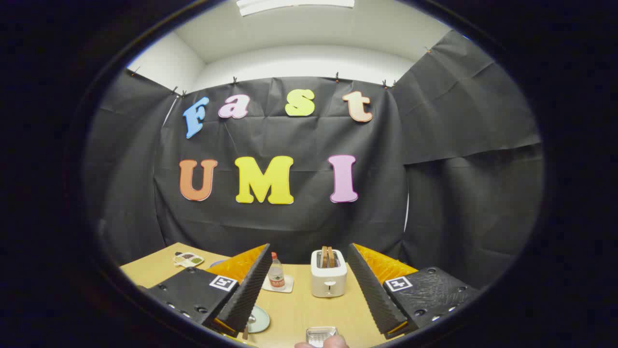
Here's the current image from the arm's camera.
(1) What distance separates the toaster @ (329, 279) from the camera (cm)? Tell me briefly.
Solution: In camera coordinates, the toaster @ (329, 279) has a depth of 38.7cm.
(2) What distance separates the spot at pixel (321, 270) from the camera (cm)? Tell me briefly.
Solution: In camera coordinates, the spot at pixel (321, 270) has a depth of 41.8cm.
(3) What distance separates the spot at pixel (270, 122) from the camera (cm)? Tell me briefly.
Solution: In camera coordinates, the spot at pixel (270, 122) has a depth of 87.3cm.
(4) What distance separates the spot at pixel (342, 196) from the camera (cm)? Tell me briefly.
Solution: In camera coordinates, the spot at pixel (342, 196) has a depth of 84.3cm.
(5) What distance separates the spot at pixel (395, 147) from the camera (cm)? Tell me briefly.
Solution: In camera coordinates, the spot at pixel (395, 147) has a depth of 84.2cm.
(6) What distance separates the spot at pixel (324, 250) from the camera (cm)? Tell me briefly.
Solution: In camera coordinates, the spot at pixel (324, 250) has a depth of 50.1cm.
